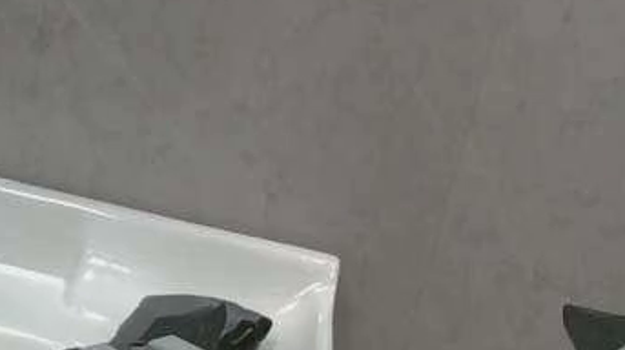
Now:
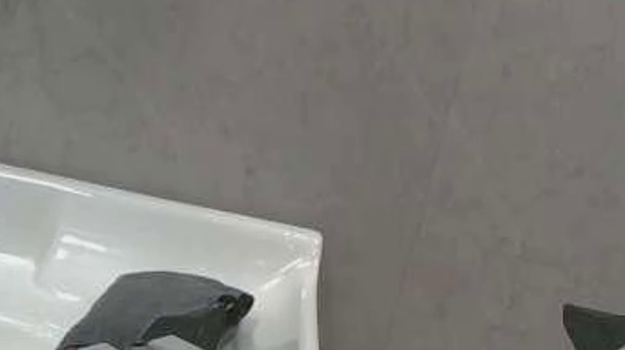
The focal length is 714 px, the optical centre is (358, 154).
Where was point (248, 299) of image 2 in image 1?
[267, 323]
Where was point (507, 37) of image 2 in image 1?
[523, 69]
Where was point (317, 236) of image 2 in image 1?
[335, 260]
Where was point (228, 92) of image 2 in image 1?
[251, 119]
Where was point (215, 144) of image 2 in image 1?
[238, 170]
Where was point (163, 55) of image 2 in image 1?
[189, 84]
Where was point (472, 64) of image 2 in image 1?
[488, 95]
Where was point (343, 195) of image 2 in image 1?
[361, 221]
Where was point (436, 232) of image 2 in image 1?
[451, 257]
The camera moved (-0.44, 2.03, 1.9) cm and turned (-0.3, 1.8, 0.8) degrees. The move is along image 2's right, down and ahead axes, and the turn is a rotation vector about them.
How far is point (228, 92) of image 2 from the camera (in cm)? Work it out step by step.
Same point in image 1: (251, 119)
Lens distortion: small
Corrected for the turn = (251, 119) rotated by (0.3, -1.8, -0.8) degrees = (227, 117)
Disparity in y = 117 − 92 = 25 px
Pixels from centre = 117 − 154 = -37 px
Depth = (focal length × move down − pixels from centre × move ahead) / disparity = (714 × 2.03 − (-37) × 1.9) / 25 = (1449.42 − (-70.3)) / 25 = 1519.72 / 25 = 60.8 cm
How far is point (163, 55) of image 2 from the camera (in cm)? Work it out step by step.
Same point in image 1: (189, 84)
Lens distortion: small
Corrected for the turn = (189, 84) rotated by (0.3, -1.8, -0.8) degrees = (164, 82)
Disparity in y = 82 − 55 = 27 px
Pixels from centre = 82 − 154 = -72 px
Depth = (focal length × move down − pixels from centre × move ahead) / disparity = (714 × 2.03 − (-72) × 1.9) / 27 = (1449.42 − (-136.8)) / 27 = 1586.22 / 27 = 58.7 cm
